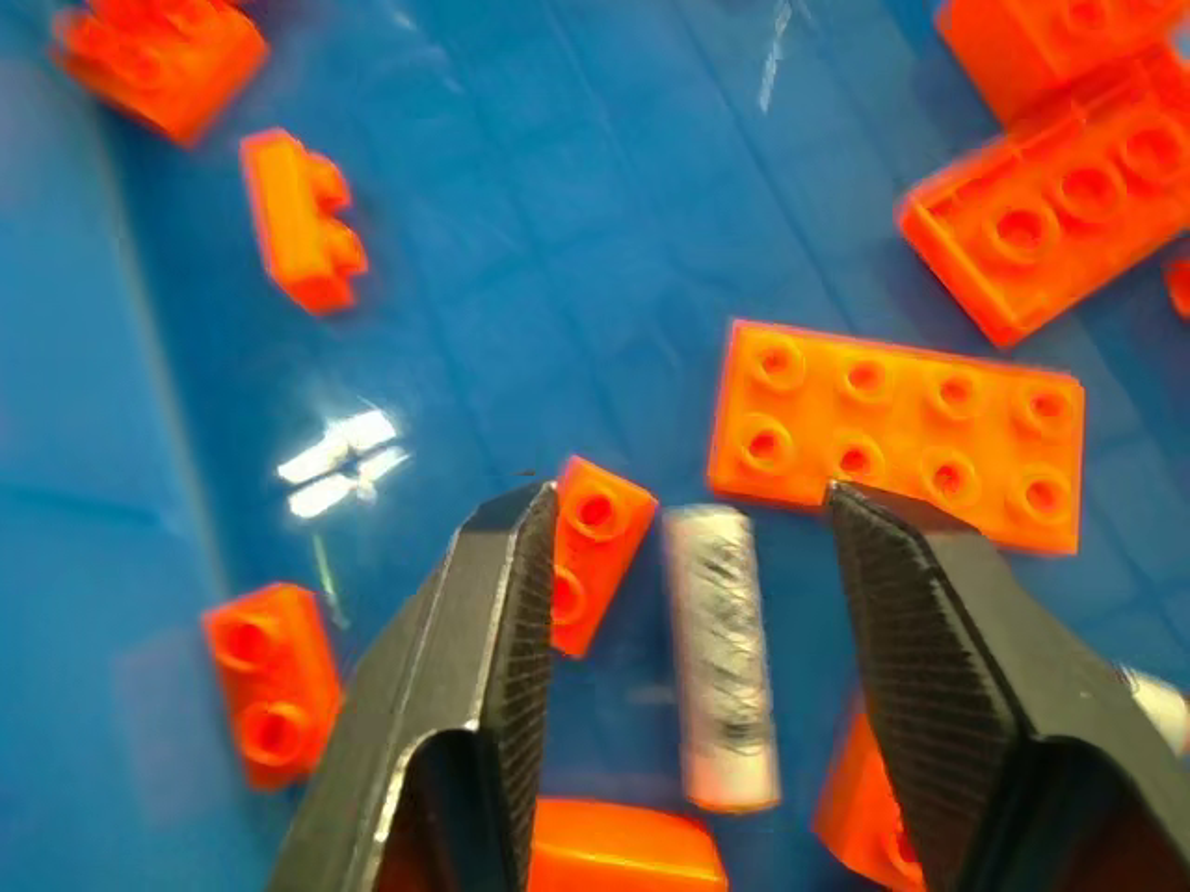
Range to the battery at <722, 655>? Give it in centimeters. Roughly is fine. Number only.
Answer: 12
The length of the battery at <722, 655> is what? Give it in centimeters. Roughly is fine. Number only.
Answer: 5
